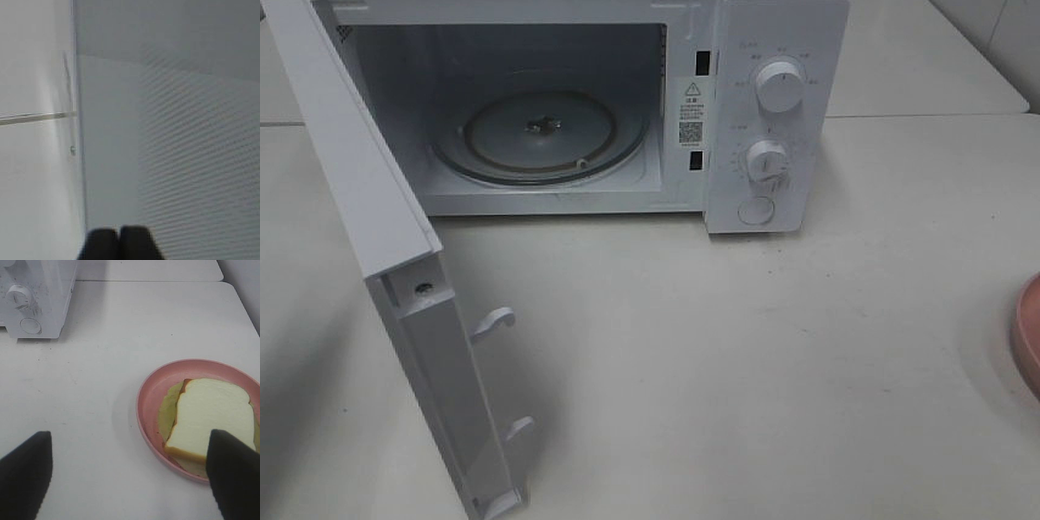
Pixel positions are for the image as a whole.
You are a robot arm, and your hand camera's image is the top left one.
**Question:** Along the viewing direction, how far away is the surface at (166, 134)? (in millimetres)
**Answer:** 223

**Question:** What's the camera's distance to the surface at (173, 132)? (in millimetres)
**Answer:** 219

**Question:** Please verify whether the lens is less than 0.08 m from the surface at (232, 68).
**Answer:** No

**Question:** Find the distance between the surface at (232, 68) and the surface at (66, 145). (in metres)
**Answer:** 0.343

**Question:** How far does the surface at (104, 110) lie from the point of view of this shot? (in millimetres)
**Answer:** 252

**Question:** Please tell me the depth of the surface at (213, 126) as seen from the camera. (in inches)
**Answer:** 7.8

